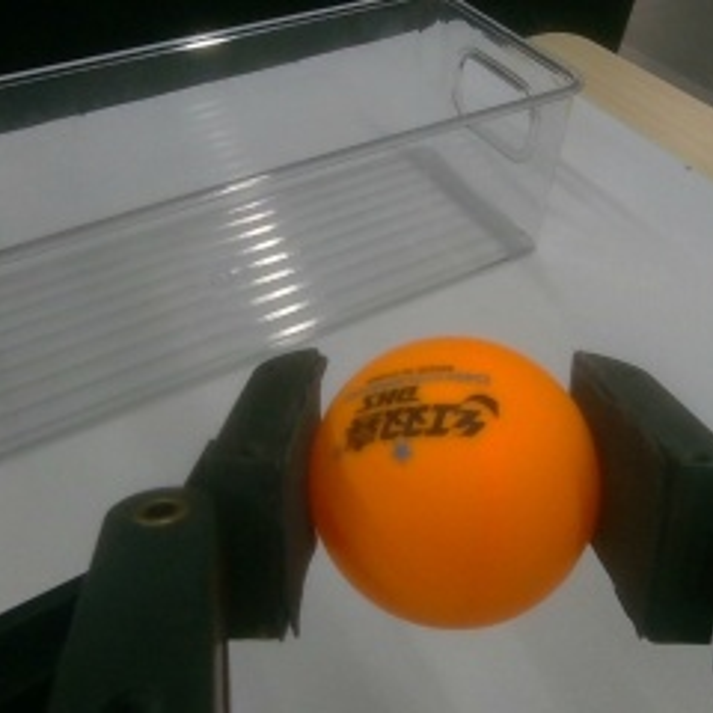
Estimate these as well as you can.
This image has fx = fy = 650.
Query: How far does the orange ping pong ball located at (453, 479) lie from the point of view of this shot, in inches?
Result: The orange ping pong ball located at (453, 479) sits about 2.9 inches away.
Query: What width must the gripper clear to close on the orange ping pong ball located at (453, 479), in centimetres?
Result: Roughly 3.6 centimetres.
